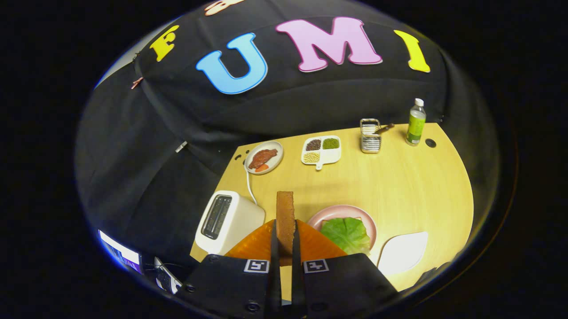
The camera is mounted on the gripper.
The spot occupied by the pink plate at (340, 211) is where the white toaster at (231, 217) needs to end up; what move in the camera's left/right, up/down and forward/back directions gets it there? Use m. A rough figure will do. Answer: 0.28 m to the right, 0.00 m up, 0.04 m forward
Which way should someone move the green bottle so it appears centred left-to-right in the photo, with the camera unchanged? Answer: left
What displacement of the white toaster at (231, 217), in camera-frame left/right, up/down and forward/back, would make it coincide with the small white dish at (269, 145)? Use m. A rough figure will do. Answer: 0.04 m to the right, 0.27 m up, 0.43 m forward
